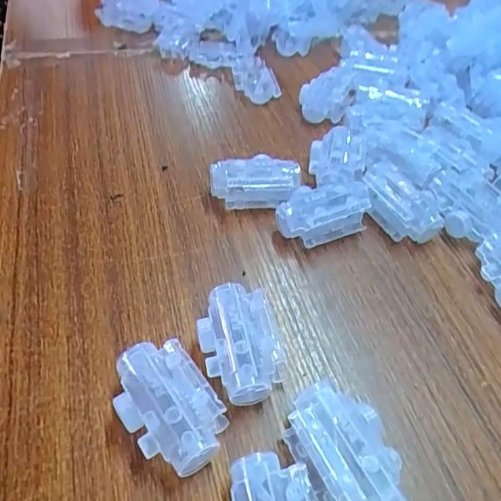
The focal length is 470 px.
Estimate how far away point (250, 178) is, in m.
0.348
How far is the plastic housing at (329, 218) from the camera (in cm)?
34.5
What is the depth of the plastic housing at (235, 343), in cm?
27.3
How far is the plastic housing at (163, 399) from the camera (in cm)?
24.7
